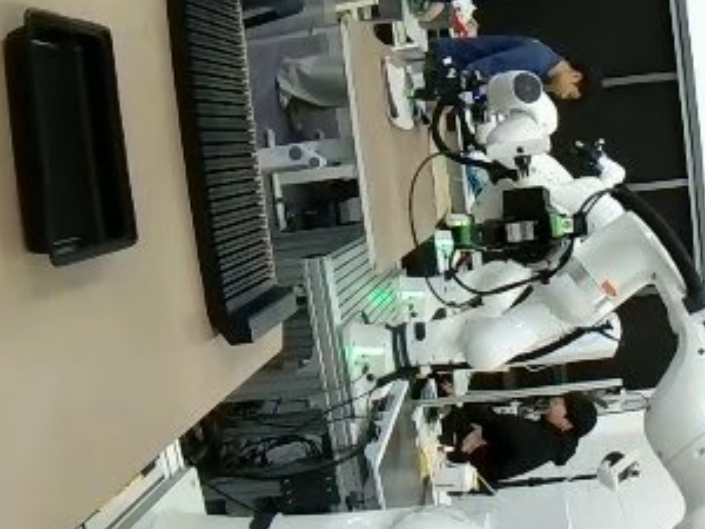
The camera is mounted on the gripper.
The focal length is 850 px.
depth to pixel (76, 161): 684 mm
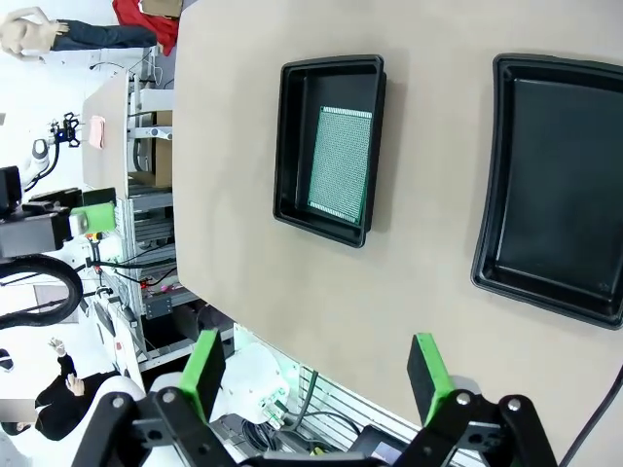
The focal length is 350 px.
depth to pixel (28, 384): 2077 mm
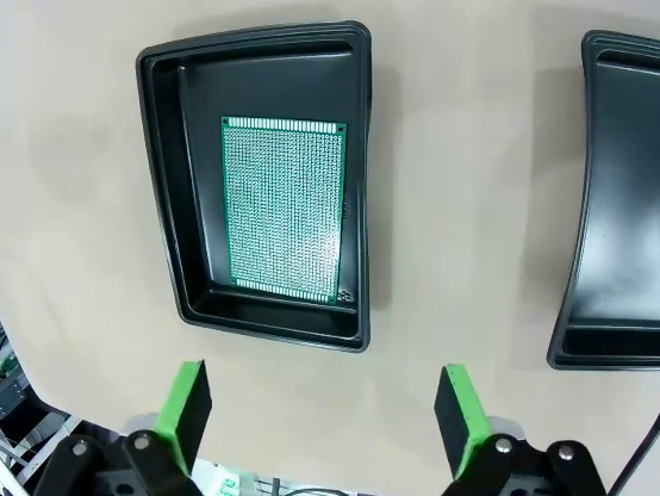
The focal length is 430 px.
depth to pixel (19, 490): 1158 mm
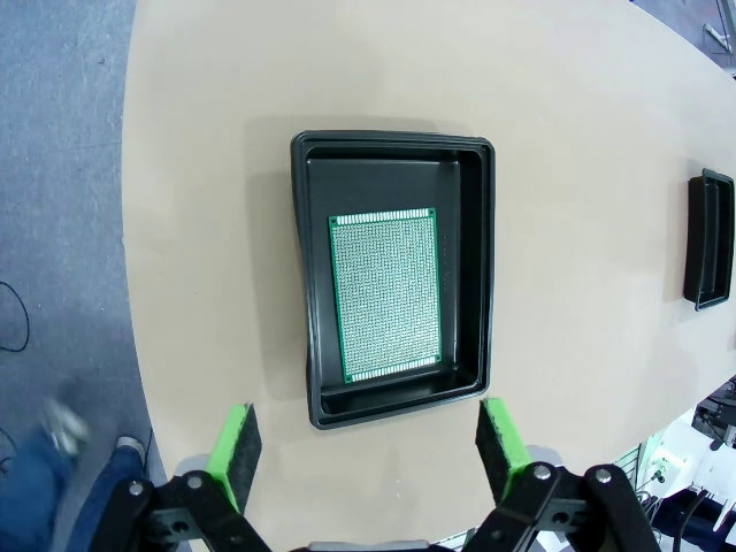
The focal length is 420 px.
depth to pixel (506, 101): 307 mm
